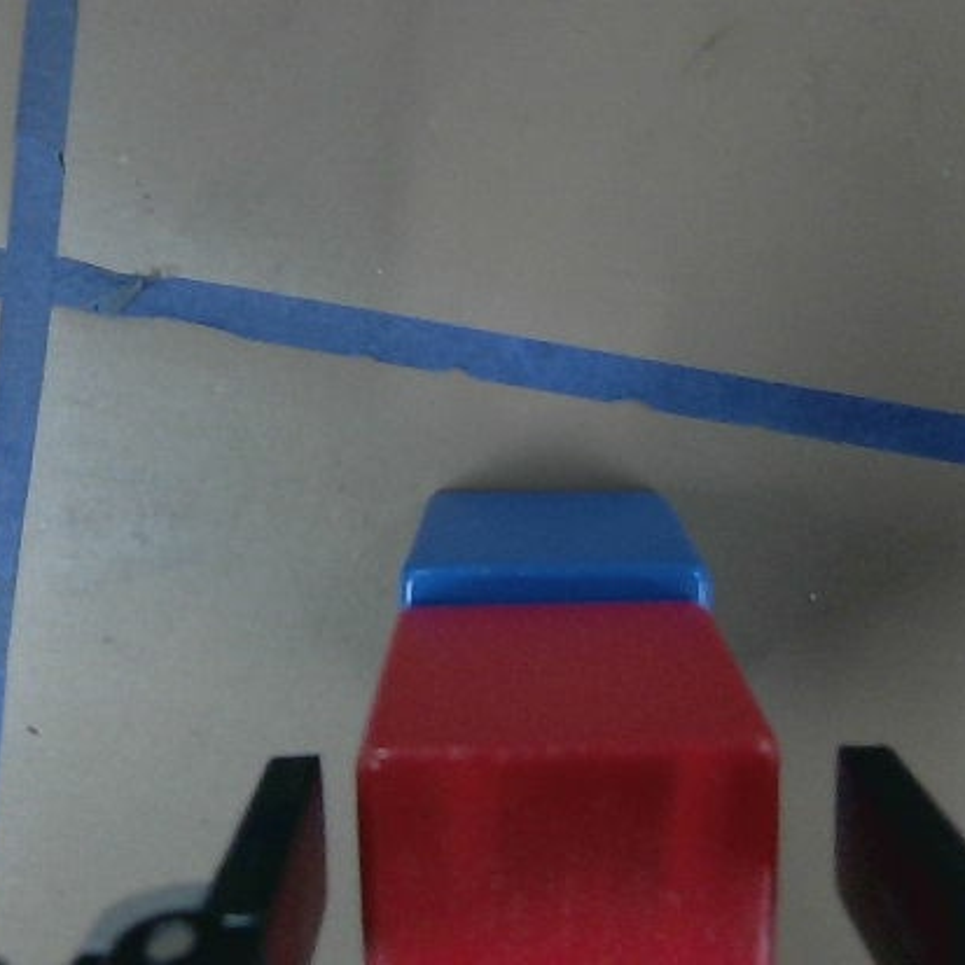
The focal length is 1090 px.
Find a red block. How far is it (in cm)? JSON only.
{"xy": [566, 776], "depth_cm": 12.9}
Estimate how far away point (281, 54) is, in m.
0.206
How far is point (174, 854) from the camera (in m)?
0.233
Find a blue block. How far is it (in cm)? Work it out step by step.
Pixel: (557, 550)
Edges: (412, 549), (695, 549)
Apparent span = 695 - 412 = 283 px
True span ≈ 4.7 cm
Depth = focal length * true span / apparent span = 1090 * 4.7 / 283 = 18.1 cm
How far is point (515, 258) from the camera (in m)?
0.212
